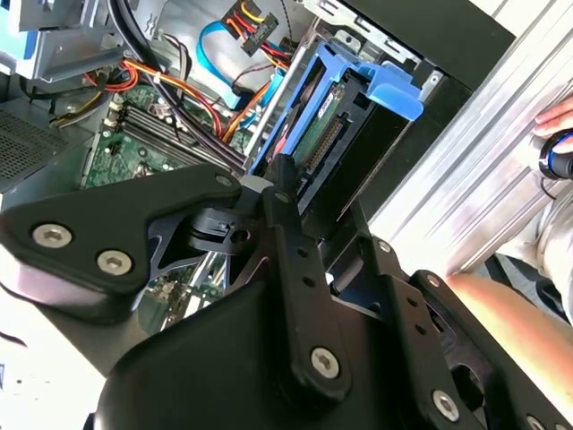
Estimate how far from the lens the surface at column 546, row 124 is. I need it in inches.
15.0 inches
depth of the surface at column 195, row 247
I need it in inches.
4.2 inches
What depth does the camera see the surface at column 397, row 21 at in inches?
7.8 inches
